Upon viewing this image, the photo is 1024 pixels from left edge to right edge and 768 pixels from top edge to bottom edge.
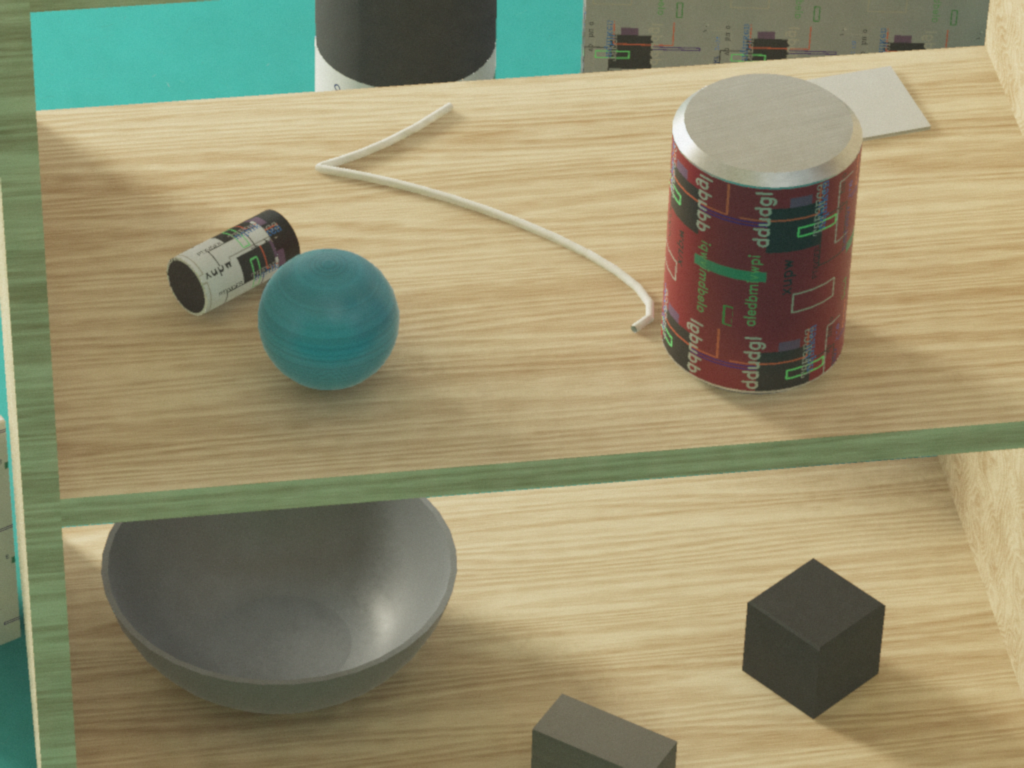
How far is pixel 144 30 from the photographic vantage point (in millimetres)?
2289

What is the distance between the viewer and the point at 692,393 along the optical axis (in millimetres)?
1655

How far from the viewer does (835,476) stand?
6.521 feet

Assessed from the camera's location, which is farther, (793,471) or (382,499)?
(793,471)

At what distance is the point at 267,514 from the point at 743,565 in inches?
8.79

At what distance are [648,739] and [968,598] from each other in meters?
0.204

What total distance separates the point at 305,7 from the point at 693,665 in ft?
1.899

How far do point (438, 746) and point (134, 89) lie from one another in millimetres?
545

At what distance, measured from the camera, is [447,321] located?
168.7 cm

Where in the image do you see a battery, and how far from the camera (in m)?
(232,262), 1.678 m

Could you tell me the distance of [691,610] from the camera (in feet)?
6.272

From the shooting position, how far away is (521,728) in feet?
6.066

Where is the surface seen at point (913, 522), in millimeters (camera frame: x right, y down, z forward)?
(190, 66, 1963)

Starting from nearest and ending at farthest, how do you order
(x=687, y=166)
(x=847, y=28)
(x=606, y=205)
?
(x=687, y=166) → (x=606, y=205) → (x=847, y=28)

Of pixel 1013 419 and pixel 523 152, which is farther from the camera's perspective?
pixel 523 152

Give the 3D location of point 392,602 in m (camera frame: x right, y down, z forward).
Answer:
(-0.054, 0.100, 1.891)

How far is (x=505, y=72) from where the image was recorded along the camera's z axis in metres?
2.266

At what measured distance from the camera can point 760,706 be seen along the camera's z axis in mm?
1863

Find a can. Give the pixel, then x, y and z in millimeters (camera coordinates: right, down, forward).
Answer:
(760, 232), at (96, -58, 1599)
